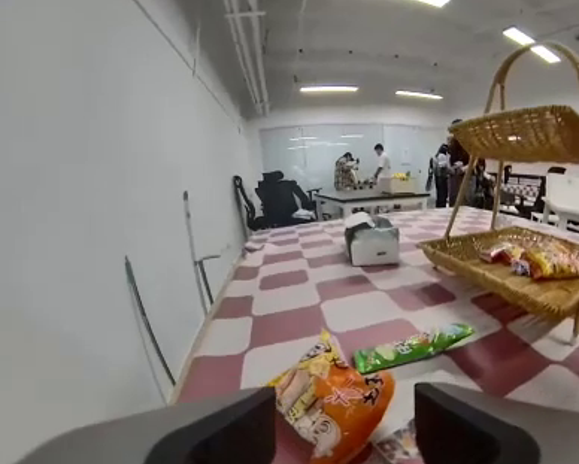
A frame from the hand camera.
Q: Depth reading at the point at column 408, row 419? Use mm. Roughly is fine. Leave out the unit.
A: 101
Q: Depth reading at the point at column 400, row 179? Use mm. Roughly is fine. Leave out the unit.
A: 1756
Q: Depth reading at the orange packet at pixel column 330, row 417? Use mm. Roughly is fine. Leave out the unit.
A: 86
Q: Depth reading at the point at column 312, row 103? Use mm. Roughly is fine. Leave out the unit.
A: 5048
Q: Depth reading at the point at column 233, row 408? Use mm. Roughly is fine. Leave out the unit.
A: 58
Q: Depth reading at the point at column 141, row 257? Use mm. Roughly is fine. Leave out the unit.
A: 1020
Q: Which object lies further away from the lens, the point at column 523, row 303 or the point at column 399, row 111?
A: point at column 399, row 111
